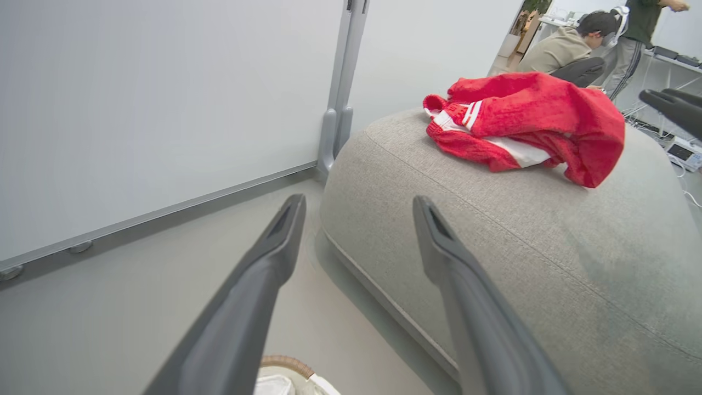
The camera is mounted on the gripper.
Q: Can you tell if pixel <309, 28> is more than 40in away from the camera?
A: No
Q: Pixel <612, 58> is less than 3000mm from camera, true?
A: Yes
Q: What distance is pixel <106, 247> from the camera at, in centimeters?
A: 51.2cm
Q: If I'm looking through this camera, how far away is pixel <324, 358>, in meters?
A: 0.454m
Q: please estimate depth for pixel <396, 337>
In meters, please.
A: 0.510m
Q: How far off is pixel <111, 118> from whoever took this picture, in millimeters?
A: 390mm
